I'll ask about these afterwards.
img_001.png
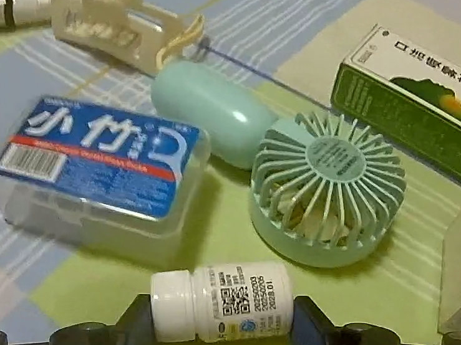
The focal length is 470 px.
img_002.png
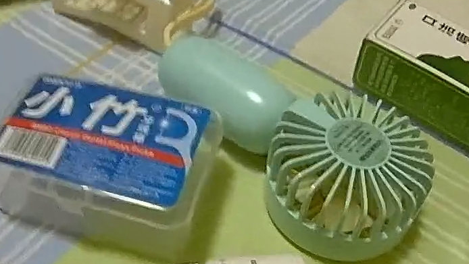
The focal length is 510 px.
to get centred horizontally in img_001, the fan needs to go left.
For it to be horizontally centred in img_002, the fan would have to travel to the left.
